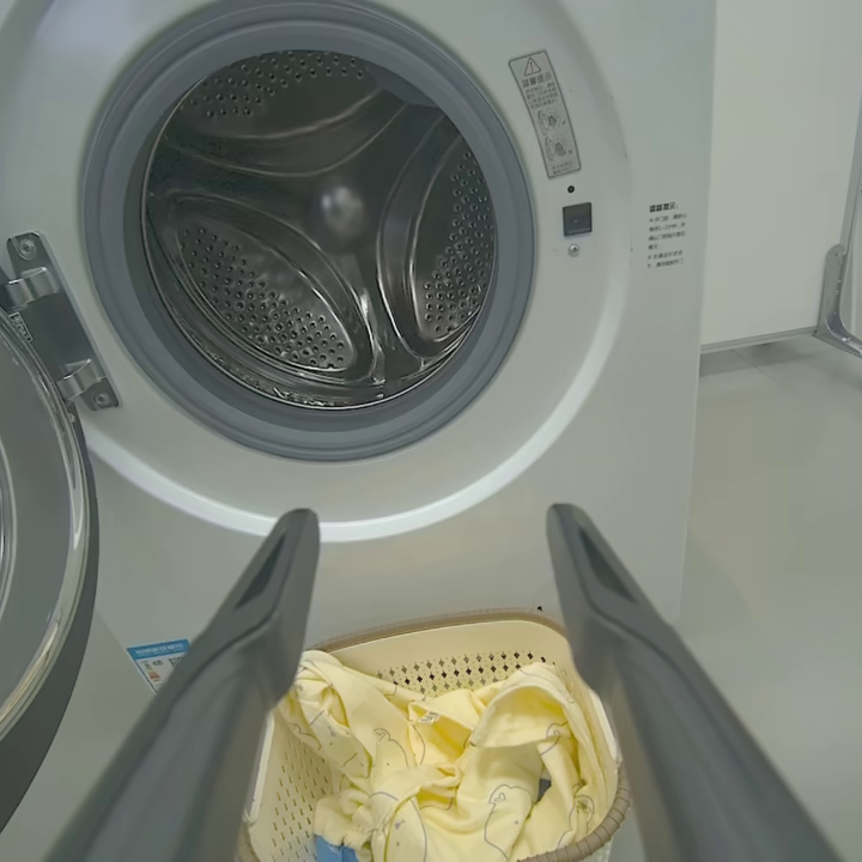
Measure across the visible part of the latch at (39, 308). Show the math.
Actual span ≈ 13.6 cm
Edges: (7, 244), (90, 409)
Apparent span = √((90 - 7)² + (409 - 244)²) = 185 px
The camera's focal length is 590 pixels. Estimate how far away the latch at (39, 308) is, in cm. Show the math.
Depth = focal length × actual span / apparent span = 590 × 13.6 / 185 = 43.4 cm
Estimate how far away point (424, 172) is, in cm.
73.2
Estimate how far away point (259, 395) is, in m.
0.535
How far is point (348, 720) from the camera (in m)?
0.478
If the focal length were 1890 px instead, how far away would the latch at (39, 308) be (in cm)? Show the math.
Depth = focal length × actual span / apparent span = 1890 × 13.6 / 185 = 138.9 cm
